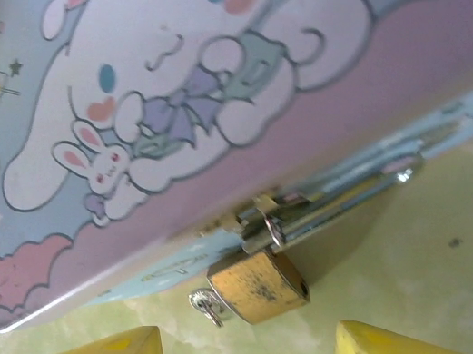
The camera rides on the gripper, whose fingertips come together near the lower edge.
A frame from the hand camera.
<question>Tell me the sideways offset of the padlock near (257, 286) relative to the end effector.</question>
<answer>right: 0.003 m</answer>
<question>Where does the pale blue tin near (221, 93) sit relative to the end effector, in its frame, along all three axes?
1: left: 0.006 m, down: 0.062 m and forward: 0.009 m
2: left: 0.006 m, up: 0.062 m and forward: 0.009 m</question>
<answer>2</answer>
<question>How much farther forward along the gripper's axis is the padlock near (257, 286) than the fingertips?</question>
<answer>0.022 m</answer>
